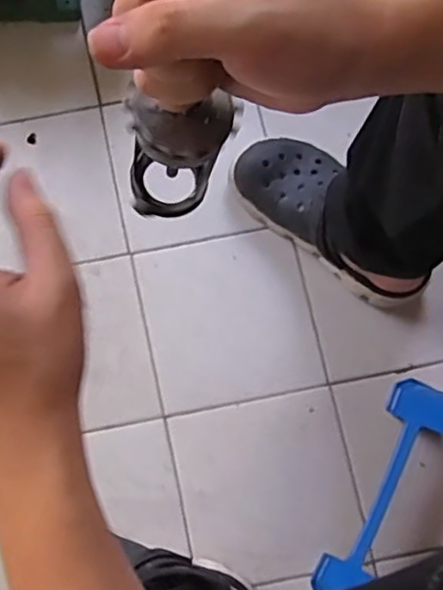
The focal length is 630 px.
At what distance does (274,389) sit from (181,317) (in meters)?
0.138

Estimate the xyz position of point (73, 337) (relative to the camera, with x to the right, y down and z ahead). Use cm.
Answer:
(-6.0, 1.7, 24.8)

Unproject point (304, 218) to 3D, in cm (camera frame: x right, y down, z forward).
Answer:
(8.9, -8.9, 74.9)

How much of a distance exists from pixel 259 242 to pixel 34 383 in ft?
1.897

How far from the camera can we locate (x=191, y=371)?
2.483 feet

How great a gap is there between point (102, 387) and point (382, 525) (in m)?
0.350

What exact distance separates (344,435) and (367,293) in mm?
166

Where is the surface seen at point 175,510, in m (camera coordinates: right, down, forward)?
(-0.057, 0.246, 0.739)

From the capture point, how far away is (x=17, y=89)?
779 millimetres

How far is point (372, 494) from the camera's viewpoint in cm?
76.8

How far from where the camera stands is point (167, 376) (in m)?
0.751

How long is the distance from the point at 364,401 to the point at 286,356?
0.102m

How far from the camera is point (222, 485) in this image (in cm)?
75.6

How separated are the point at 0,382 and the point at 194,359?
529 mm

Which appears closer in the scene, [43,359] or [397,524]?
[43,359]

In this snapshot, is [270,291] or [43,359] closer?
[43,359]

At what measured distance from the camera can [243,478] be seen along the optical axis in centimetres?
76.0

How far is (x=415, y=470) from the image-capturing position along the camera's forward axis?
31.03 inches

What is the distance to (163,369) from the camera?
0.751 m

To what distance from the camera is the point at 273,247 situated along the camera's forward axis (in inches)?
31.40
